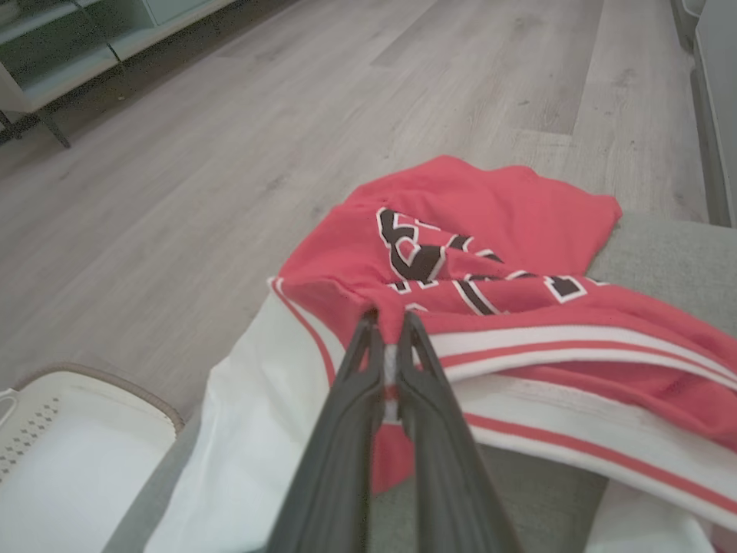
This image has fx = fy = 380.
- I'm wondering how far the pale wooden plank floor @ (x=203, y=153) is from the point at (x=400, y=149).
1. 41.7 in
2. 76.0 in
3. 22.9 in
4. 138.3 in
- 3
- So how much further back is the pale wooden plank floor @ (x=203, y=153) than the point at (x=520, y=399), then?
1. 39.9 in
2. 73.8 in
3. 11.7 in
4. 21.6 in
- 1
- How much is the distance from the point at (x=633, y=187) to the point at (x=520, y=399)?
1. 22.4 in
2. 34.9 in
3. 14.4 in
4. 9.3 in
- 2
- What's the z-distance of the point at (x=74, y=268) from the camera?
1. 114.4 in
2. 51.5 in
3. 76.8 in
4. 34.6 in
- 4
